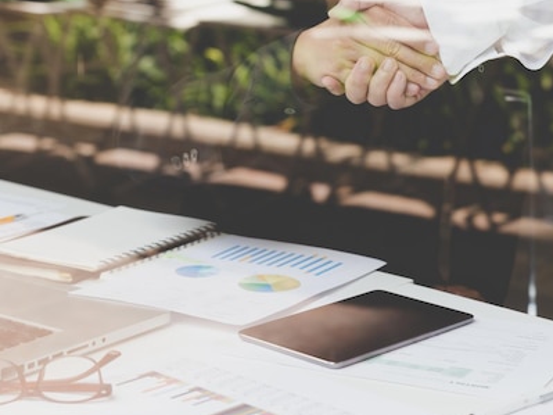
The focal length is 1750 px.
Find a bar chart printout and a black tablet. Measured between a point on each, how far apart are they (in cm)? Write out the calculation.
Bar chart printout: pixel (230, 279), depth ≈ 175.0 cm
Black tablet: pixel (355, 326), depth ≈ 162.4 cm
Offset across the image ≈ 13.6 cm
Depth offset = 175.0 − 162.4 = 12.6 cm
Total distance = √(offset across the image² + depth offset²) = √(13.6² + 12.6²) = 18.5 cm
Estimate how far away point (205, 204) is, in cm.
202.1
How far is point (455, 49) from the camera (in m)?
1.93
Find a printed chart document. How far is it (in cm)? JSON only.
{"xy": [466, 358], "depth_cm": 157.0}
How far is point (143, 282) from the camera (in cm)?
172.2
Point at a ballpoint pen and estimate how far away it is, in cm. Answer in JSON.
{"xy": [505, 408], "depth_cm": 145.5}
